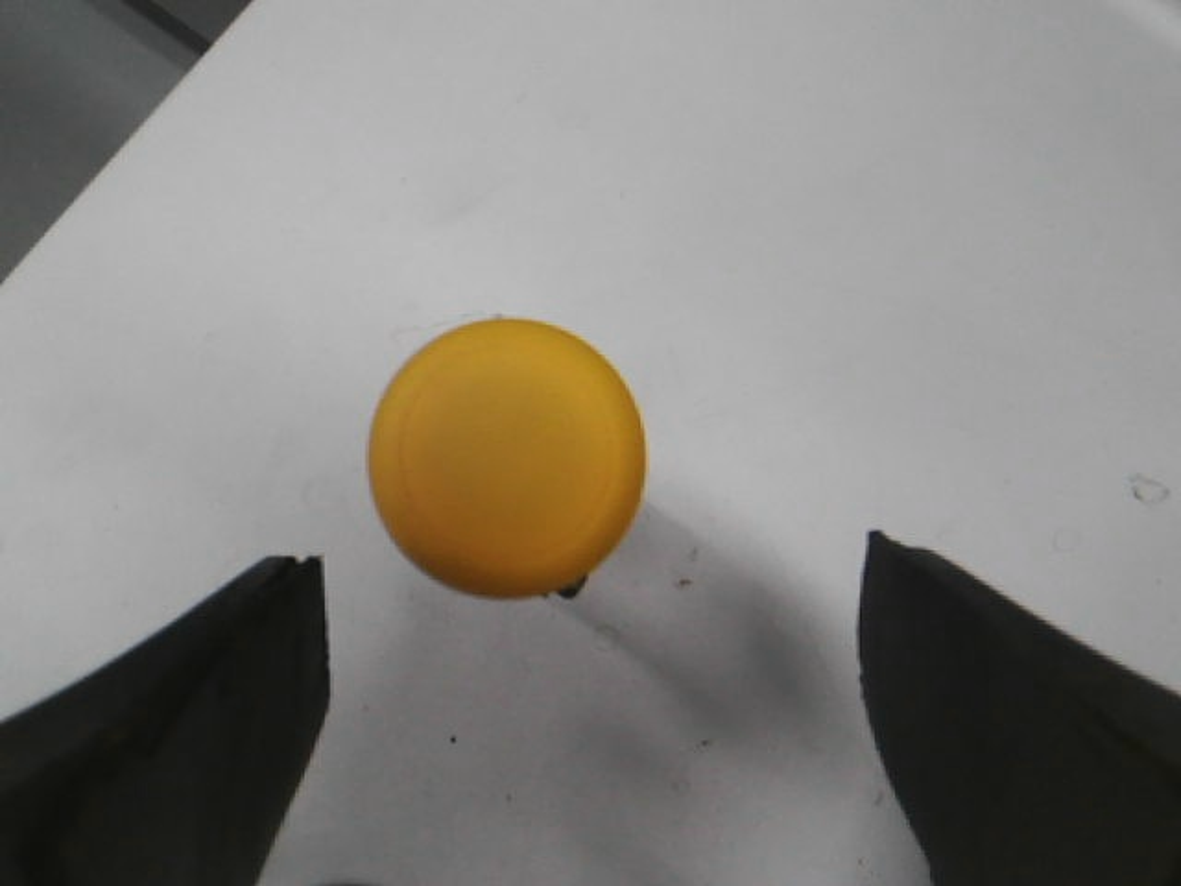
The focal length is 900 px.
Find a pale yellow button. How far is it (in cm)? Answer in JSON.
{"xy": [506, 442], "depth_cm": 12.4}
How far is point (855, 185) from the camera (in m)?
0.218
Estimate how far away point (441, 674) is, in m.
0.190
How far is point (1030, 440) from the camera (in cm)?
20.9
